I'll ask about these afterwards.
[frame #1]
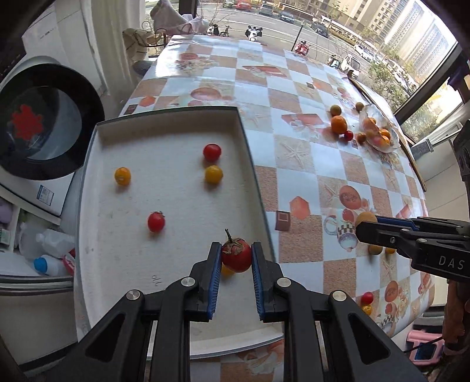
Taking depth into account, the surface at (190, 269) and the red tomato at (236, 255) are 93 mm apart.
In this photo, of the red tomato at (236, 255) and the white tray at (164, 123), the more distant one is the white tray.
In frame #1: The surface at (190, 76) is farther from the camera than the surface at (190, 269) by 111 mm.
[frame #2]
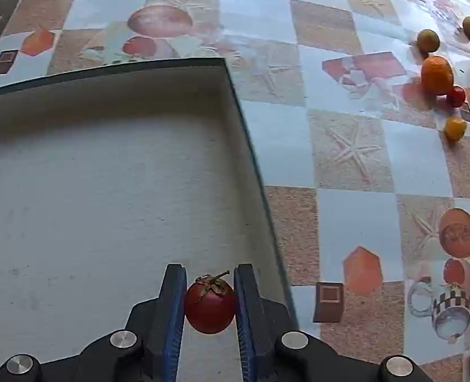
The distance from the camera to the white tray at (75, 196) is 190 mm.
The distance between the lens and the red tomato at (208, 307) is 110 mm.
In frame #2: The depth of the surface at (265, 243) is 183 mm.
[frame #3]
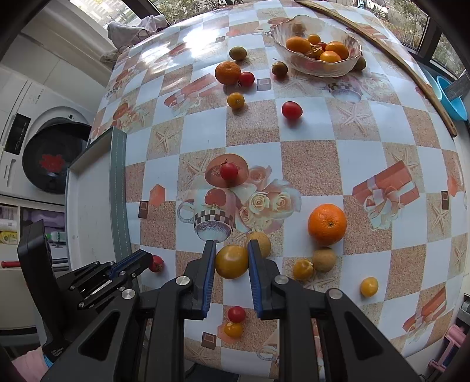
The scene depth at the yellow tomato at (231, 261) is 104 mm.
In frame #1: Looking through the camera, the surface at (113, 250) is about 169 mm away.
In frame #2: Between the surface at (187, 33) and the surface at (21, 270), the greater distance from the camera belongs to the surface at (187, 33).
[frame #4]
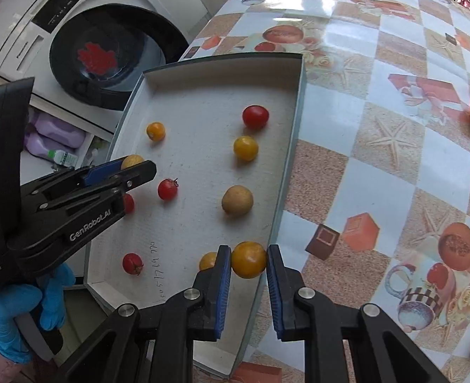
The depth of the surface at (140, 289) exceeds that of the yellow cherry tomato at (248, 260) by 101 mm.
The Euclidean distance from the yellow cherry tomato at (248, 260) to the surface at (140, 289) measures 170 mm.
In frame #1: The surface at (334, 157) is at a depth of 278 mm.
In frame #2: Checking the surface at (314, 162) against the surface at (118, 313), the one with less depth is the surface at (118, 313).
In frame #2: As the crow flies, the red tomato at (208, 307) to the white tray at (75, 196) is 124 mm.
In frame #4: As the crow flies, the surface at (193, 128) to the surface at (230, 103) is 48 mm.
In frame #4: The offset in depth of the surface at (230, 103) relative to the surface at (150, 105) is -51 mm.
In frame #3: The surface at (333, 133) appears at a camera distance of 175 mm.
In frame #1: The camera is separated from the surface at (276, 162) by 251 mm.
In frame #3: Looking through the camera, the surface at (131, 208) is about 254 mm away.
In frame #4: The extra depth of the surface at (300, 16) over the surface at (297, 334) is 153 mm.
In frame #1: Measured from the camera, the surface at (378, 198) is 270 mm away.
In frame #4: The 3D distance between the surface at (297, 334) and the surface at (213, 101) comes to 225 mm.
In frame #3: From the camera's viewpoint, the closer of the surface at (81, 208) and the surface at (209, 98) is the surface at (209, 98).
